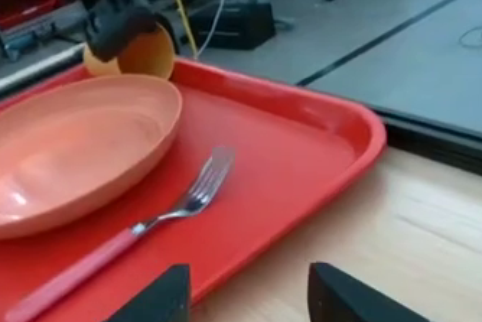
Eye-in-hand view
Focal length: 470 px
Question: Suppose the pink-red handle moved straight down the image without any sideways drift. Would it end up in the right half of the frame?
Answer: No.

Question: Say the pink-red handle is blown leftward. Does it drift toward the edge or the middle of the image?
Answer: The edge.

